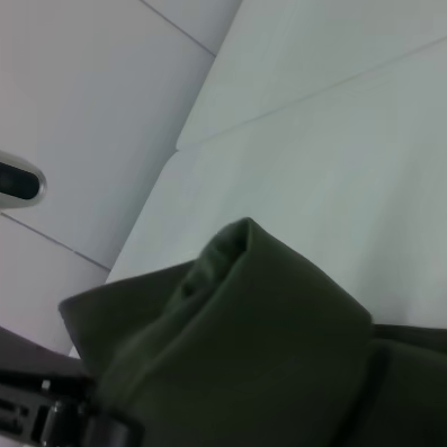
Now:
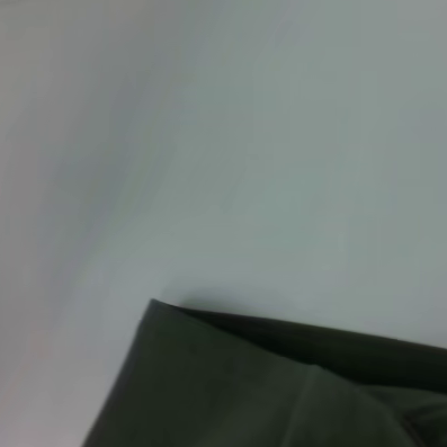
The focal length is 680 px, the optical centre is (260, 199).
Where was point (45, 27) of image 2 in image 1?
[294, 125]
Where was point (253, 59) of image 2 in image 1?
out of view
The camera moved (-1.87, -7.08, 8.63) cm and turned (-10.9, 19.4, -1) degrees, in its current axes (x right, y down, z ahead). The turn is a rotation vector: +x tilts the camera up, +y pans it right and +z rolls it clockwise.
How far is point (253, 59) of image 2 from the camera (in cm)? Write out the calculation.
Match in image 1: out of view, so can't triangulate
Depth ~ 42.4 cm
